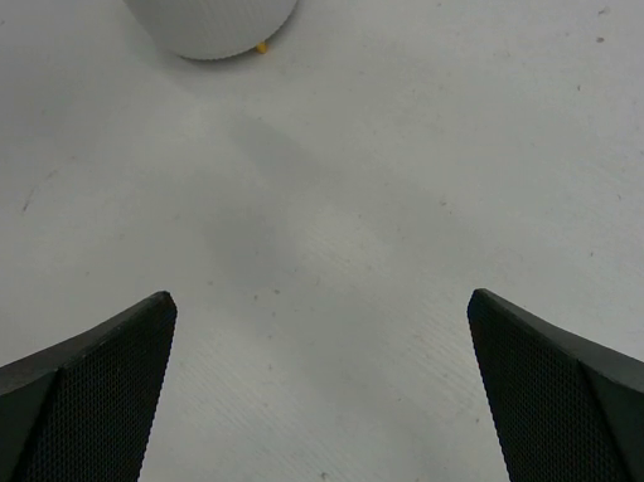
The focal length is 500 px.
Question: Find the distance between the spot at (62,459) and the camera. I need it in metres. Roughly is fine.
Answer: It's 0.09 metres away.

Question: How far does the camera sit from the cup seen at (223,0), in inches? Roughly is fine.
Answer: The depth is 14 inches.

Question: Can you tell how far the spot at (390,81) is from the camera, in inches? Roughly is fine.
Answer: Roughly 15 inches.

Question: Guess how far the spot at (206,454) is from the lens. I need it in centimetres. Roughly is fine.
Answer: Close to 32 centimetres.

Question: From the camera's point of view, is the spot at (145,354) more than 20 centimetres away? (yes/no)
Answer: no

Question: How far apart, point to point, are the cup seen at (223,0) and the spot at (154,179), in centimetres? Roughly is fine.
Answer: Straight line: 15 centimetres.

